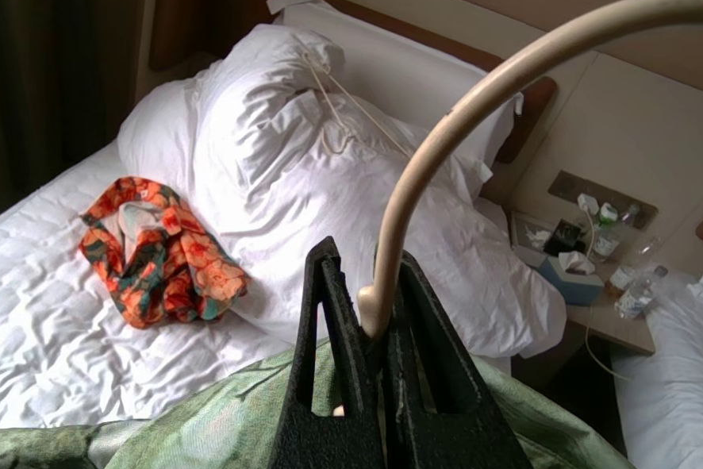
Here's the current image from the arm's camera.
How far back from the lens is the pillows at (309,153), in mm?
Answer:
about 1044 millimeters
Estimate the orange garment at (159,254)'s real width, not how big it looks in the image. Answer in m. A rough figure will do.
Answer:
about 0.24 meters
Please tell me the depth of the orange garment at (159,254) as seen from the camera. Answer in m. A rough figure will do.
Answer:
about 0.99 meters
